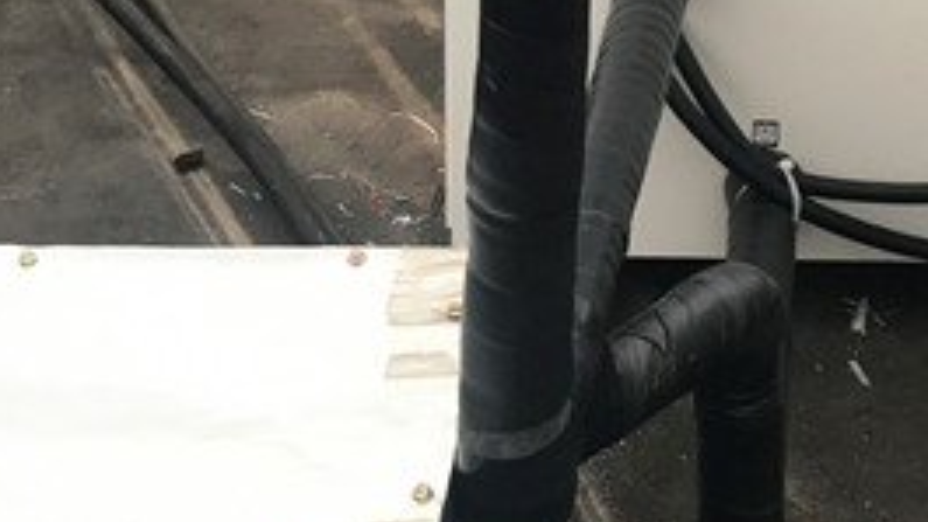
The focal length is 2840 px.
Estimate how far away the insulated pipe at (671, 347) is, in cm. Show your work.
Edge pixels: (588, 379), (785, 380)
True size ≈ 14.2 cm
Size in pixels = √((785 - 588)² + (380 - 379)²) = 197 px
Distance = focal length · true size / size in pixels = 2840 · 14.2 / 197 = 204.7 cm
